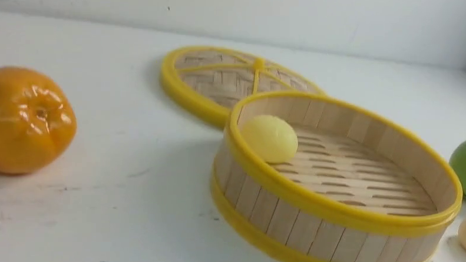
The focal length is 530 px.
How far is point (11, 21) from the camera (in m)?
0.65
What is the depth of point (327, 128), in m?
0.57
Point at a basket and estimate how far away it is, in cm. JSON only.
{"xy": [345, 211], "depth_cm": 38.5}
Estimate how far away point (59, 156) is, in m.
0.41
